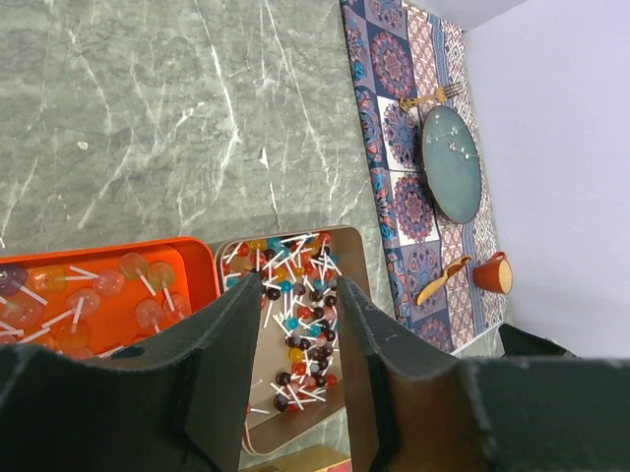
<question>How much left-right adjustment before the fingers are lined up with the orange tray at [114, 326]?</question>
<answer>left by 15.2 cm</answer>
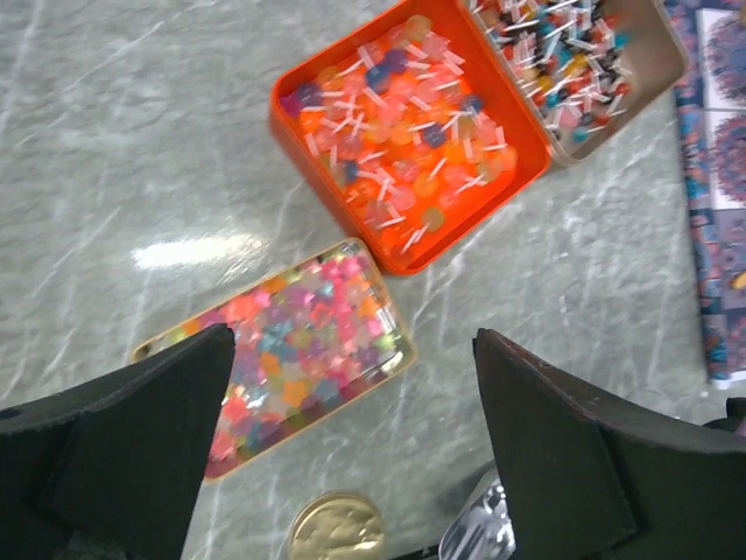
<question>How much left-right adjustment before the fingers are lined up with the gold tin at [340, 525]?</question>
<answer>left by 2.1 cm</answer>
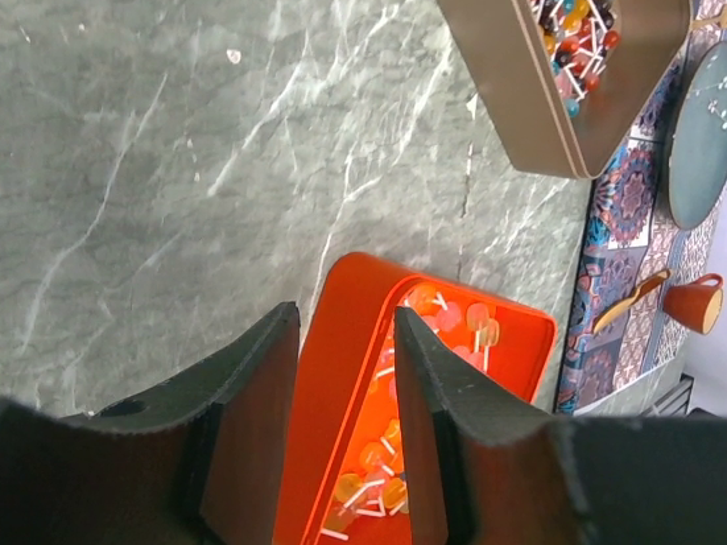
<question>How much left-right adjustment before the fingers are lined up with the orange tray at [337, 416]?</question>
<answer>left by 1.0 cm</answer>
